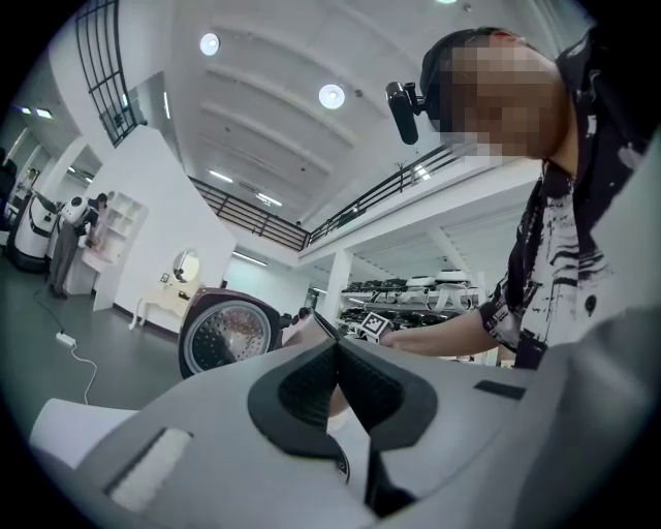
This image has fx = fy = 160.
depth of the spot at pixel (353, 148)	4.47 meters
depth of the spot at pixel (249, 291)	4.92 meters
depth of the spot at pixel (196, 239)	2.28 meters
